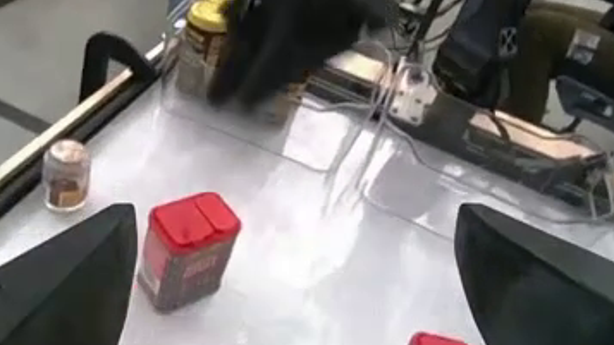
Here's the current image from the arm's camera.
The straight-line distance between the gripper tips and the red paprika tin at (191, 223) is 13 inches.
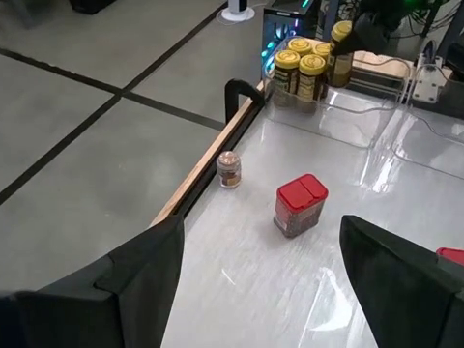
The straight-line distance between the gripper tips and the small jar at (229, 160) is 16 inches.
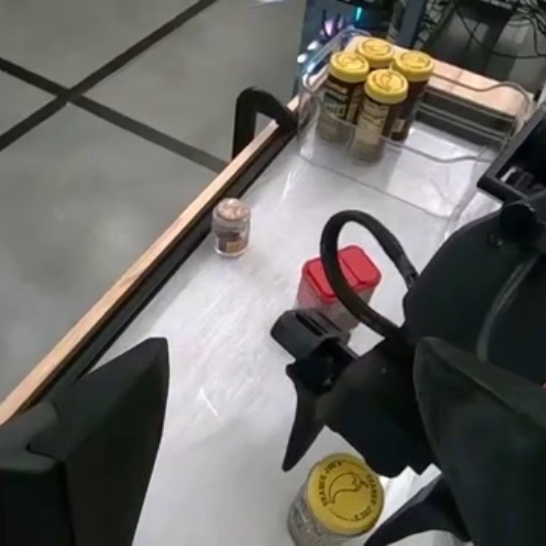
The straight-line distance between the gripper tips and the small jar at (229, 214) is 16 inches.
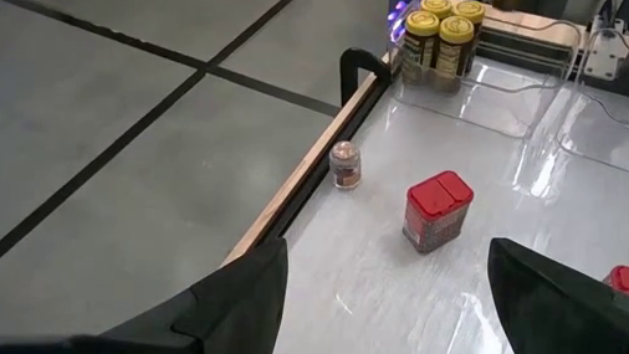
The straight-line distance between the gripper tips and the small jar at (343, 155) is 16 inches.
